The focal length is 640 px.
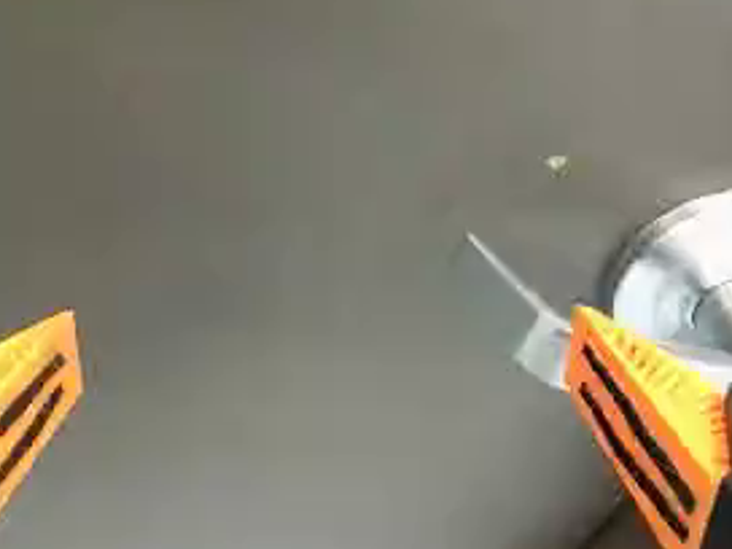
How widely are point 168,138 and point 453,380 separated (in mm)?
176

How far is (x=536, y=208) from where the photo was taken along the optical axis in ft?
0.842

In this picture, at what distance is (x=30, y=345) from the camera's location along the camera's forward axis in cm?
15.6

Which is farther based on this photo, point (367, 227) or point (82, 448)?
point (82, 448)

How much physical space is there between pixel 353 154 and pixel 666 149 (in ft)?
0.390

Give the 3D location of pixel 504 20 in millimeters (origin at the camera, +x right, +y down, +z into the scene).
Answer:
(46, -84, 205)

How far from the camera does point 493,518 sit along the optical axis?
394mm

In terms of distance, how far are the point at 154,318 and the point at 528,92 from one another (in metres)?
0.174

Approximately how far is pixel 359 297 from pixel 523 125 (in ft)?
0.319

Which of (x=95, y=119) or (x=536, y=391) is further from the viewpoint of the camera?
(x=536, y=391)

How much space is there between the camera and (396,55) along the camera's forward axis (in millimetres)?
208

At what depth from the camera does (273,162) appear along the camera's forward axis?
0.228 metres

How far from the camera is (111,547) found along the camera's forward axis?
0.374m

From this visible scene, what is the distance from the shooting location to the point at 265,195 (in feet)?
0.775

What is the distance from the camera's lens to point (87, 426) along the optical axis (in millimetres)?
308

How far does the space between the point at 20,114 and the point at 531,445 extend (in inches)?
11.36

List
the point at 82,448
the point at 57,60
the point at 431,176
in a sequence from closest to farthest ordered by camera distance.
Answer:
1. the point at 57,60
2. the point at 431,176
3. the point at 82,448

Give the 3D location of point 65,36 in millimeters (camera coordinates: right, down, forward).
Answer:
(-96, -76, 189)

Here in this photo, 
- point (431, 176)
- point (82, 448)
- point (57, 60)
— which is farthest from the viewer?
point (82, 448)

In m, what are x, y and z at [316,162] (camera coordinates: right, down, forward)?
(-0.018, -0.041, 0.231)

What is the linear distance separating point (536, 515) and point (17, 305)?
0.302 m

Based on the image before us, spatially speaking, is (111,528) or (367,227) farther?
(111,528)

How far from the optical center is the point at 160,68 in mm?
200
